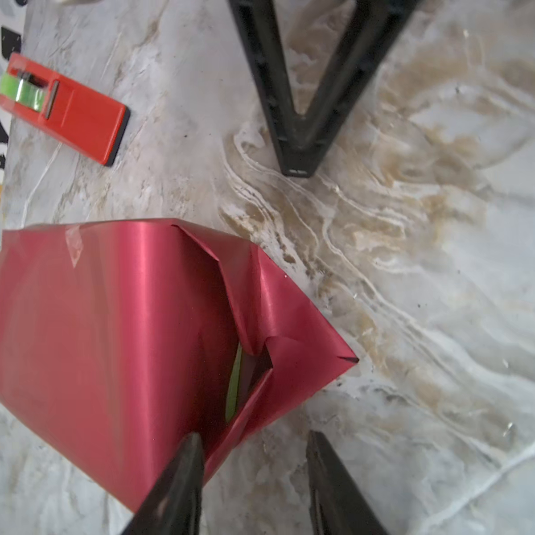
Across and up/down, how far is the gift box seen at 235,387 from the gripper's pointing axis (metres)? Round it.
left 0.01 / down 0.05
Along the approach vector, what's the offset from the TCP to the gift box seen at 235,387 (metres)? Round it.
0.08
